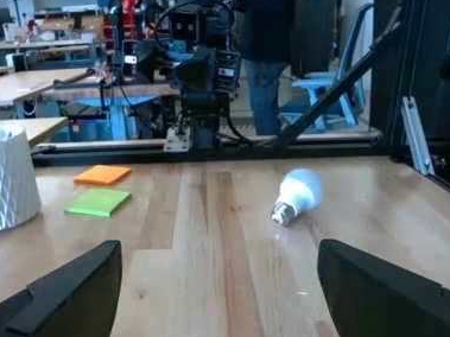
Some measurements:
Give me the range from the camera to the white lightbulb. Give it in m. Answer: approximately 0.490 meters
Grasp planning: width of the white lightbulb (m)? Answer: approximately 0.048 meters
